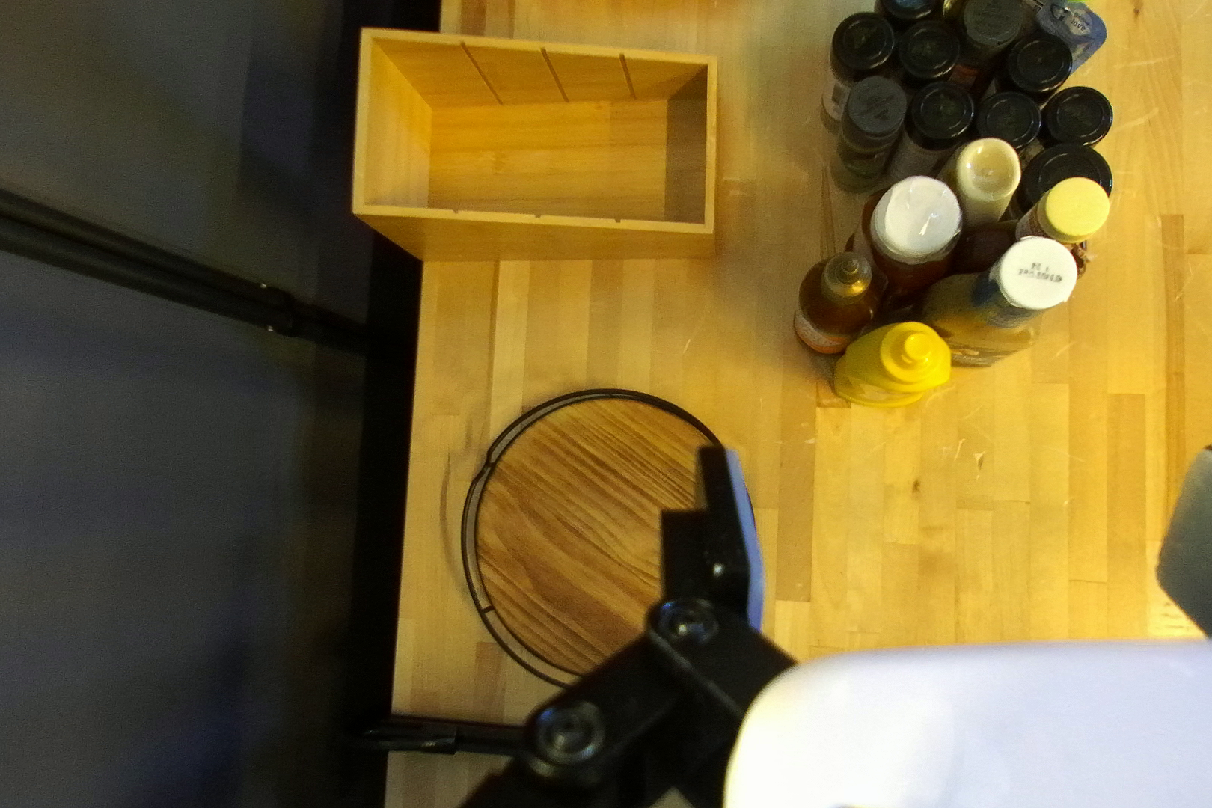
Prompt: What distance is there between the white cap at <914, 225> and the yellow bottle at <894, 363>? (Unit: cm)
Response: 9.0cm

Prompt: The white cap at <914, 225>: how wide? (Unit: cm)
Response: 5.5cm

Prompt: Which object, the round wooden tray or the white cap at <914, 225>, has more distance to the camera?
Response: The round wooden tray

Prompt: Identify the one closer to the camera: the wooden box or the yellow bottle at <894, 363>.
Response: The yellow bottle

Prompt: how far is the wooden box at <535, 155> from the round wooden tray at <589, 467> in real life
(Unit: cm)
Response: 28.4cm

